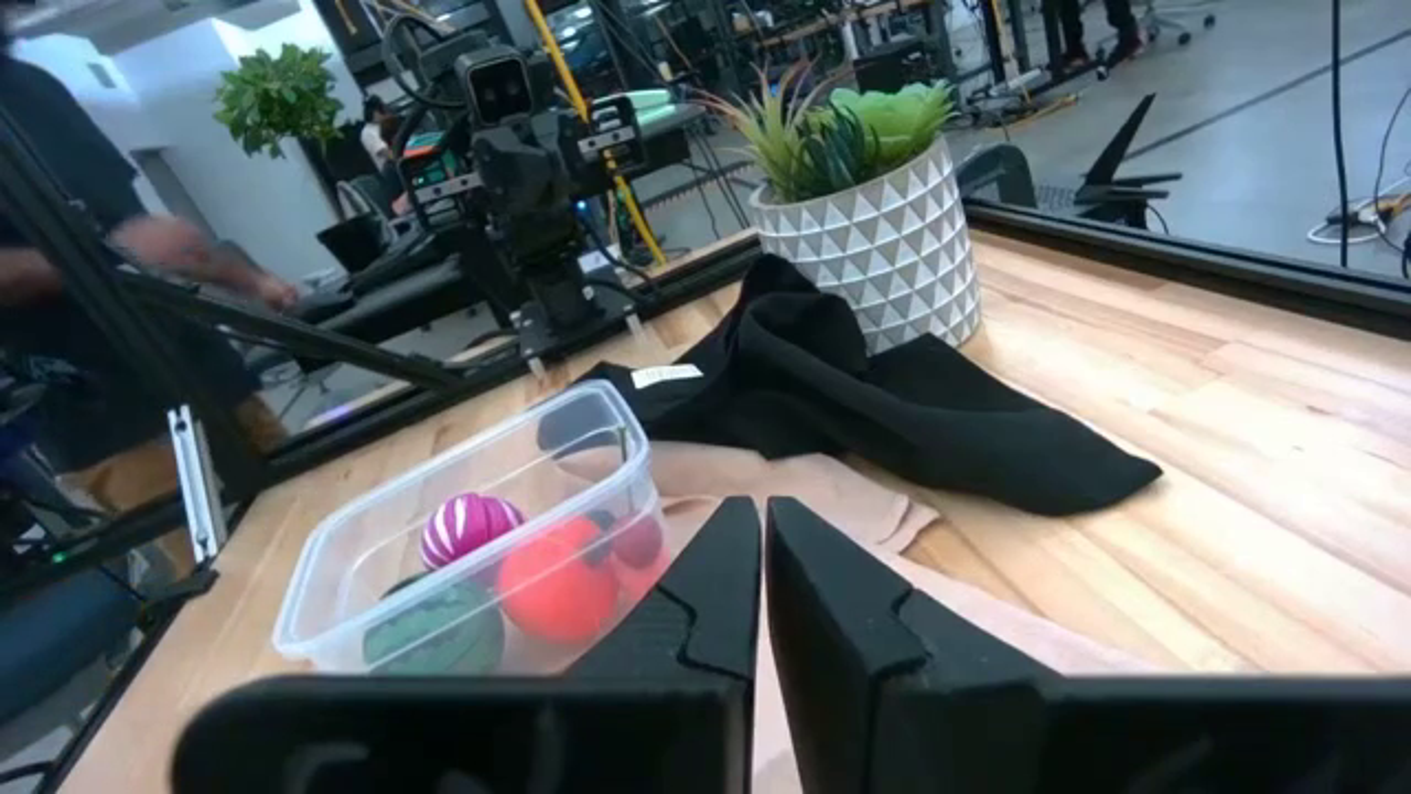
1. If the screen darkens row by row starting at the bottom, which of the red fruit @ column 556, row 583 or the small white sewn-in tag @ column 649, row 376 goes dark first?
the red fruit
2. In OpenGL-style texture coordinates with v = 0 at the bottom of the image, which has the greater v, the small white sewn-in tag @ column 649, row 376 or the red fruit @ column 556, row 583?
the small white sewn-in tag
